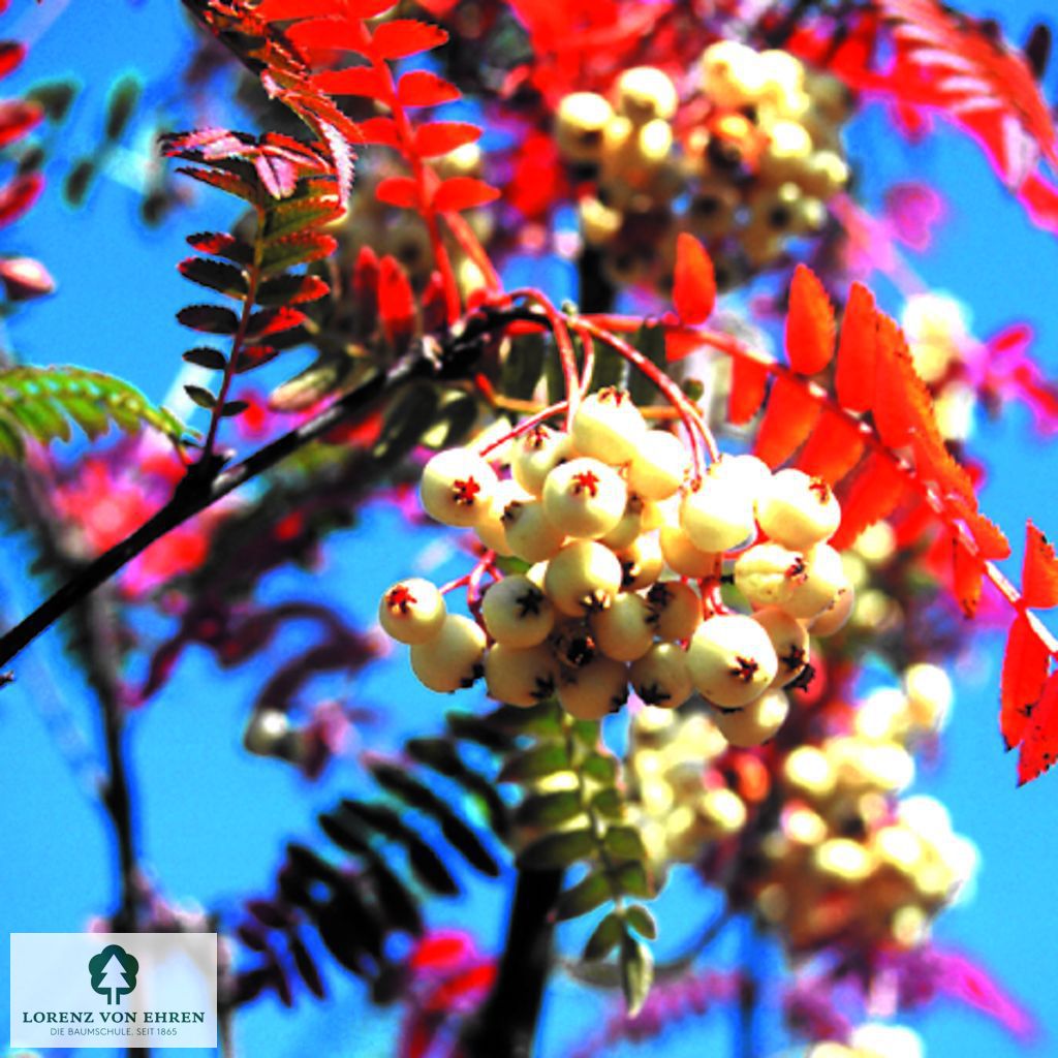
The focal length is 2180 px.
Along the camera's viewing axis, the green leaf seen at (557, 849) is 29.1 cm out.
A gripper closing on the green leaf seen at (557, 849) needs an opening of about 0.4 cm.
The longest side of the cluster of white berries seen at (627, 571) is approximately 4.8 cm.
